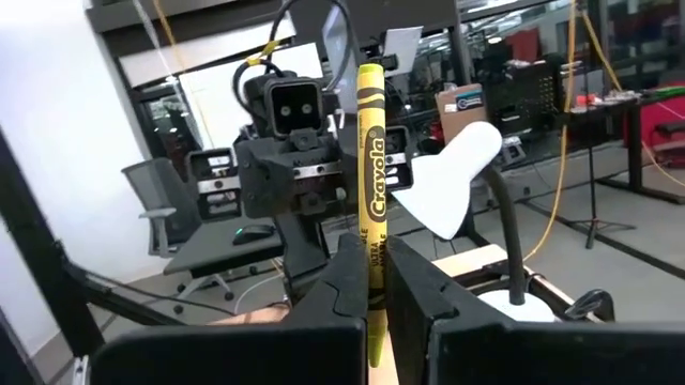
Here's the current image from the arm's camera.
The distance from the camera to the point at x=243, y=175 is 265 millimetres.
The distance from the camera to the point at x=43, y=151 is 2772 millimetres.
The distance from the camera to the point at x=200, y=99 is 2863 millimetres.
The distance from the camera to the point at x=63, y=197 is 2861 millimetres.
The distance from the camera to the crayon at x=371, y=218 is 99 millimetres.
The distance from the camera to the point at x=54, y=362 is 2259 millimetres.
